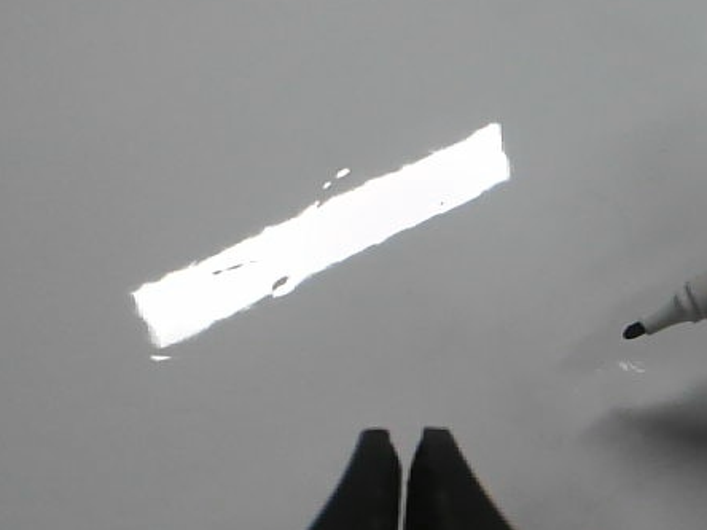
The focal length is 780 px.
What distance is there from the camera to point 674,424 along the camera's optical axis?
28.2cm

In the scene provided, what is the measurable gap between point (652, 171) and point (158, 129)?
0.204m

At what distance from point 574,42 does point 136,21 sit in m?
0.191

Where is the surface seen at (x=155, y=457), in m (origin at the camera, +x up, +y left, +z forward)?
(-0.061, 0.063, 0.256)

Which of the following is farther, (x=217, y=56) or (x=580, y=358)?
(x=217, y=56)

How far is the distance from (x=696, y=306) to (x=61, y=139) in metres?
0.233

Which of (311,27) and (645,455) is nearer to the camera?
(645,455)

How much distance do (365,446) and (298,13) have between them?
0.273 metres

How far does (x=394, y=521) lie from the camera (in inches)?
3.43

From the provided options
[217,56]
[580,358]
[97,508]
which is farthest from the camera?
[217,56]

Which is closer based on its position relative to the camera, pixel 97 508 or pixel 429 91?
pixel 97 508

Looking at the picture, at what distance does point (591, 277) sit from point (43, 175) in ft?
0.685

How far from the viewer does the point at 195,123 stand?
31.1 cm

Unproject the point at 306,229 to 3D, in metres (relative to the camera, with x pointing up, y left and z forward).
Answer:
(0.013, 0.018, 0.297)

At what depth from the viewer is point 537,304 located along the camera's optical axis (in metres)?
0.296

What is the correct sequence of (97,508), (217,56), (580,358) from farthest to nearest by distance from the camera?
(217,56) → (580,358) → (97,508)

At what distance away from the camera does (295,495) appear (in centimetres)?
25.6

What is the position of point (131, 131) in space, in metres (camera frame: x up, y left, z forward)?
(0.051, 0.084, 0.306)

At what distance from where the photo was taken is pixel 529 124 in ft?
1.090

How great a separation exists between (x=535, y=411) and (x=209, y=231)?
0.135 metres

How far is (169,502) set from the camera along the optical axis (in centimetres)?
25.1

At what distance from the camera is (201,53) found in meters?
0.325

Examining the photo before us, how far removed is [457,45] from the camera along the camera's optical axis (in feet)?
1.134
